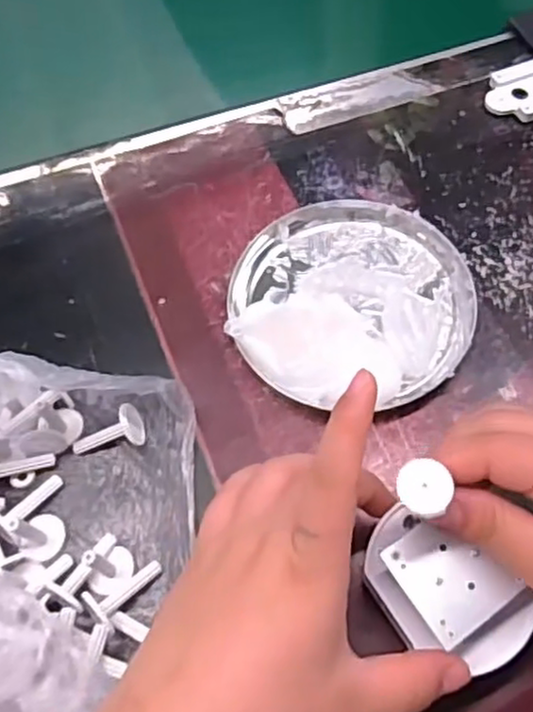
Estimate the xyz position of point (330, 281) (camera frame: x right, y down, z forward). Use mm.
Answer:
(36, -42, 373)

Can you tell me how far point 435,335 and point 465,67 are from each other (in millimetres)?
219

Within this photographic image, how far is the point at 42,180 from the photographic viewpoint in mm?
423

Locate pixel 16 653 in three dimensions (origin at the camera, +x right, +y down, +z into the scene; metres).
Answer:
(-0.090, 0.108, 0.273)

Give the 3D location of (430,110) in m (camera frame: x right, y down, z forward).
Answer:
(0.109, -0.164, 0.434)

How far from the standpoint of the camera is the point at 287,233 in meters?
0.39

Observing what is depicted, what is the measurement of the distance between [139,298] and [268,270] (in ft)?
0.24

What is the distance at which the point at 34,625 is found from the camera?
279 mm

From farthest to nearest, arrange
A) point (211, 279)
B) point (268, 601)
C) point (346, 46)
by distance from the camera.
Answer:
point (346, 46), point (211, 279), point (268, 601)

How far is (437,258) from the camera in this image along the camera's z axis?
37.7 centimetres

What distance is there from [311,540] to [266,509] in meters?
0.03

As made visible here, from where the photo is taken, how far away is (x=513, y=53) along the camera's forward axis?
45.2 cm

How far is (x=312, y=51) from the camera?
1.00 m

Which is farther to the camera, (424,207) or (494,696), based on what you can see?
(424,207)

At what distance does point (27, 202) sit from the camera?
41.5cm

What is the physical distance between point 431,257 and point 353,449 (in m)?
0.18

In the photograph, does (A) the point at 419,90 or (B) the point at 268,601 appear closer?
(B) the point at 268,601

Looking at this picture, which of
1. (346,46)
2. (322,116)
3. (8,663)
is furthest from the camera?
(346,46)

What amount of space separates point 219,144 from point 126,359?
0.15 meters

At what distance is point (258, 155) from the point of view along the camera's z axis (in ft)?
1.39

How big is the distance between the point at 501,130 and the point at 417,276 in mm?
132

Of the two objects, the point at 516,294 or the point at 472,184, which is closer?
the point at 516,294

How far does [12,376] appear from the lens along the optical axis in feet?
0.97
